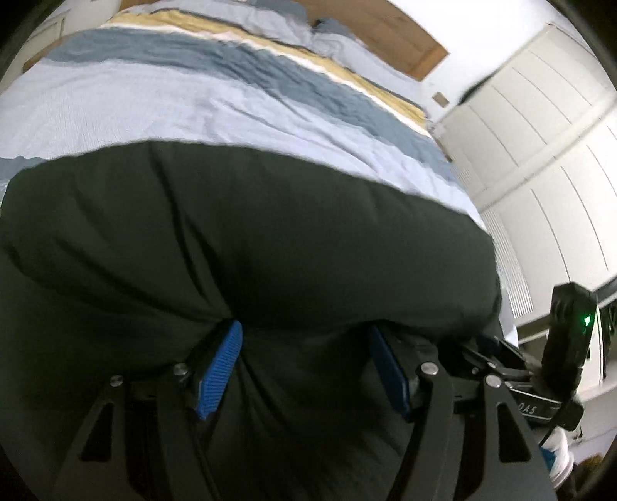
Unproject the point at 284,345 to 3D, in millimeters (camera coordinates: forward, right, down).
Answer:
(106, -10, 40)

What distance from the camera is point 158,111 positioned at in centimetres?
24.8

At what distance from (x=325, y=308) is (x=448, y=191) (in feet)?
2.49

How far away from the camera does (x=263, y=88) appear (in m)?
0.39

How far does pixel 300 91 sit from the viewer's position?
0.46m

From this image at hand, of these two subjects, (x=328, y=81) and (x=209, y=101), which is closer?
(x=209, y=101)

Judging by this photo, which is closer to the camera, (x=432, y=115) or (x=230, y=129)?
(x=230, y=129)

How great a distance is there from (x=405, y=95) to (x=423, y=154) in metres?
0.50

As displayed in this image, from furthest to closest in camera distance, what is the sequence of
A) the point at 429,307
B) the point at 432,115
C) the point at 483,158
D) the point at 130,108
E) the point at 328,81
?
the point at 432,115 → the point at 483,158 → the point at 328,81 → the point at 130,108 → the point at 429,307

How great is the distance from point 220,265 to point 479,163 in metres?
1.78

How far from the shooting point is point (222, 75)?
358mm

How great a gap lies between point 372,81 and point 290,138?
2.686ft

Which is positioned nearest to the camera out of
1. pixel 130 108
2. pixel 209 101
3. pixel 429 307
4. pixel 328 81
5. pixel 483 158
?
pixel 429 307

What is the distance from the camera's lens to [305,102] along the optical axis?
1.440ft

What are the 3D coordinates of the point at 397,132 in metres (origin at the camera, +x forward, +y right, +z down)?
(0.654, 0.300, -0.413)

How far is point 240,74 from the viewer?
386 millimetres

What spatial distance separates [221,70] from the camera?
1.203 feet

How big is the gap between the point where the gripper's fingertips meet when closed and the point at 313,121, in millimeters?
414

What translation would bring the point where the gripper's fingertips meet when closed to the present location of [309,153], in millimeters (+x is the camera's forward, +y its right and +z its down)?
(223, 6, -203)

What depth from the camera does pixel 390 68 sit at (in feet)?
2.74

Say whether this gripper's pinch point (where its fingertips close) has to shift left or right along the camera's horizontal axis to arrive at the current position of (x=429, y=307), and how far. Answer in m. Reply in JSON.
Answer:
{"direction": "right", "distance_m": 0.059}

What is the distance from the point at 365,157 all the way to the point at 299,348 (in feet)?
1.43

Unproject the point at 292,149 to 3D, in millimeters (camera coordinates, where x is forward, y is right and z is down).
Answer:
(340, -20, -170)

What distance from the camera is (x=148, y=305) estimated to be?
7.9 cm

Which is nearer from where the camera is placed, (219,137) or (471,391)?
(471,391)

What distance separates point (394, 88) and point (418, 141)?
381mm

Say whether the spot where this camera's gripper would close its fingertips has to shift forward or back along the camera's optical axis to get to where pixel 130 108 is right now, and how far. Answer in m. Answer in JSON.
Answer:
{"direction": "forward", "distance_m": 0.094}
